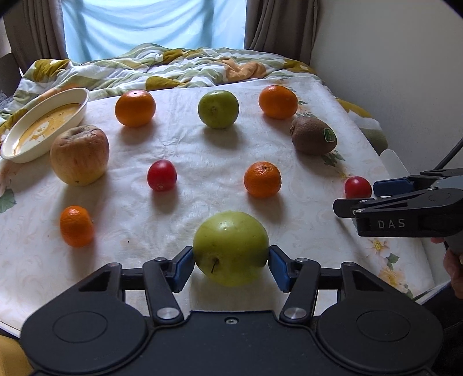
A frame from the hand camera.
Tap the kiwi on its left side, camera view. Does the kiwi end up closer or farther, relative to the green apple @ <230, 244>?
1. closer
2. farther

2. farther

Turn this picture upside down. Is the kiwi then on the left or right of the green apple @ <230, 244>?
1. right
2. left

2. left

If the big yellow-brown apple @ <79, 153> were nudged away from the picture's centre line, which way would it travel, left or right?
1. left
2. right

1. left

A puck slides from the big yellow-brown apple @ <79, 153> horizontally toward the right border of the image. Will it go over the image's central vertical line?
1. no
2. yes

2. yes

